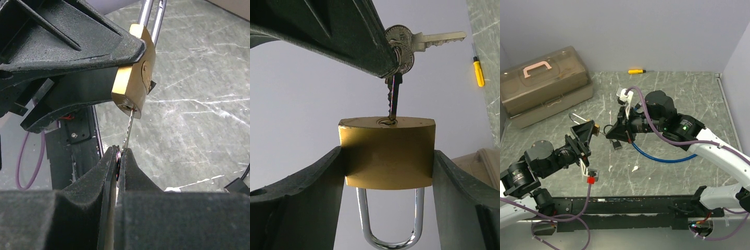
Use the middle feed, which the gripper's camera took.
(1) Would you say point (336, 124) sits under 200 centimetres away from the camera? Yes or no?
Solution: Yes
